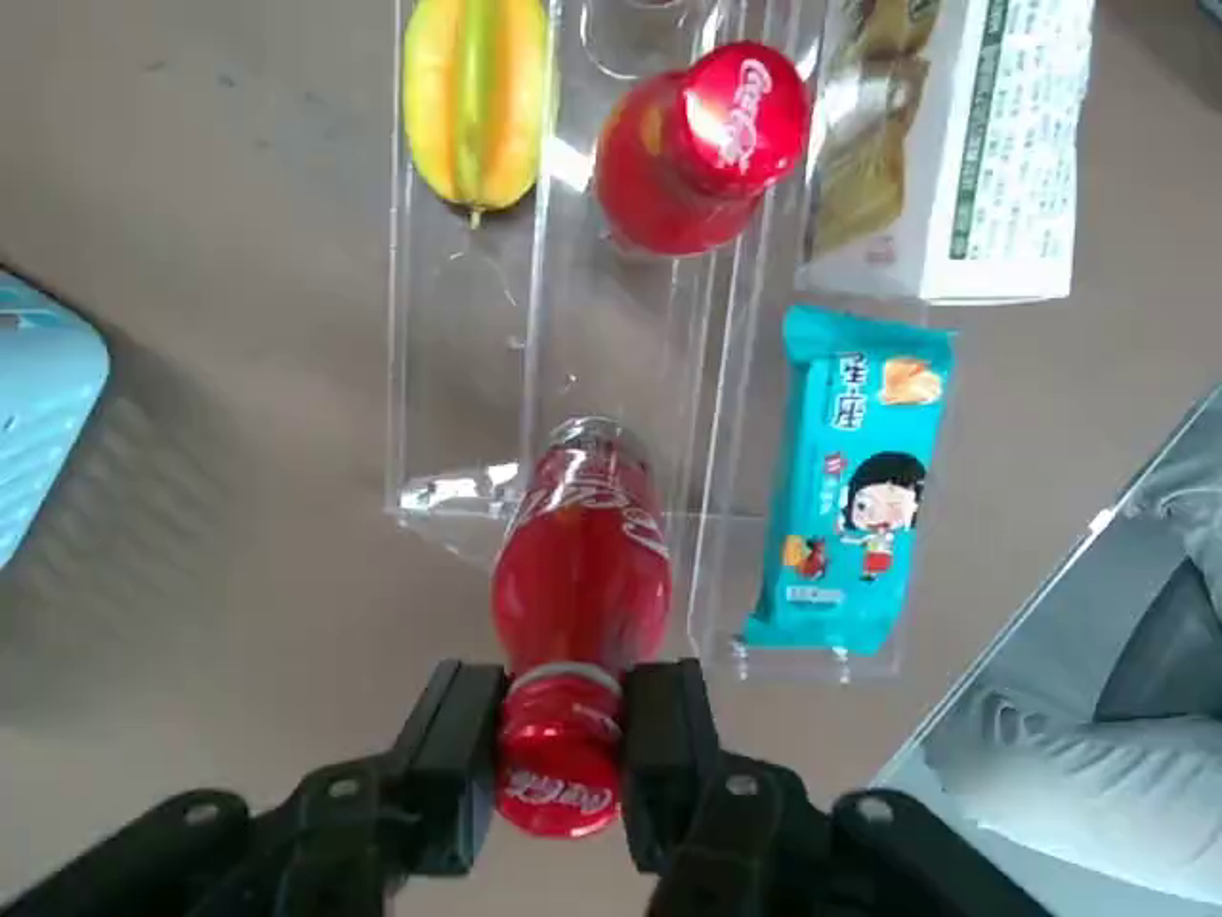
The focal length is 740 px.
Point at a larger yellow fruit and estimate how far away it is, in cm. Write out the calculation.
Location: (478, 67)
Edge pixels: (405, 108), (548, 108)
Size in pixels = 548 - 405 = 143 px
True size ~ 6.5 cm
Depth = focal length * true size / size in pixels = 740 * 6.5 / 143 = 33.6 cm
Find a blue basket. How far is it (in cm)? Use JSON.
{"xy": [52, 358], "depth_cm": 34.2}
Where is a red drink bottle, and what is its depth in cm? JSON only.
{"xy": [697, 142], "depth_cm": 14.4}
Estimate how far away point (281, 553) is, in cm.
42.8
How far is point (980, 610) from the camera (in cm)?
47.0
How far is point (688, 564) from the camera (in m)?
0.447
